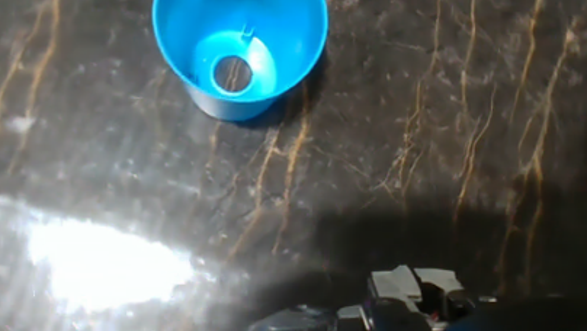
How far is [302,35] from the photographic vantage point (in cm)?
32.3

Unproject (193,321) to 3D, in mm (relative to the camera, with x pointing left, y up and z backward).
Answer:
(53, -83, -355)

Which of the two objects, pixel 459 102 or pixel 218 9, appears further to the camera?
pixel 459 102

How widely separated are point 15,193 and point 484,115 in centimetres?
26.9

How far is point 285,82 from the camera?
0.352 m

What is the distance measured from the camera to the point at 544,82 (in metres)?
0.401

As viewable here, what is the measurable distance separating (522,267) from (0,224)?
0.289 m

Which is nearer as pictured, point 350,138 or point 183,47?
point 183,47

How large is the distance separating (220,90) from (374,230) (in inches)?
4.66

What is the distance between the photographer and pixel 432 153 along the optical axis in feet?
1.264

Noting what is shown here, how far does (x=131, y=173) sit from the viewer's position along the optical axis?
361mm

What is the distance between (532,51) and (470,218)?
11.2 cm

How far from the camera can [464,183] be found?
1.265 ft

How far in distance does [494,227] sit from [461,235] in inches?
0.83

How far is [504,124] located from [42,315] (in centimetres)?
28.0

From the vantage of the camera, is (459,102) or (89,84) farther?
(459,102)

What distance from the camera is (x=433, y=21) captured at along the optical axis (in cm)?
39.6

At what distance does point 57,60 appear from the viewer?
1.191 feet

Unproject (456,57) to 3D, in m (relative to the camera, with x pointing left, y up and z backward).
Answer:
(-0.099, 0.066, -0.396)

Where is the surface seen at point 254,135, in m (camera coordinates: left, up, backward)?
(0.022, 0.017, -0.372)

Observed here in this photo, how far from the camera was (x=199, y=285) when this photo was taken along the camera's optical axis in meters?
0.358
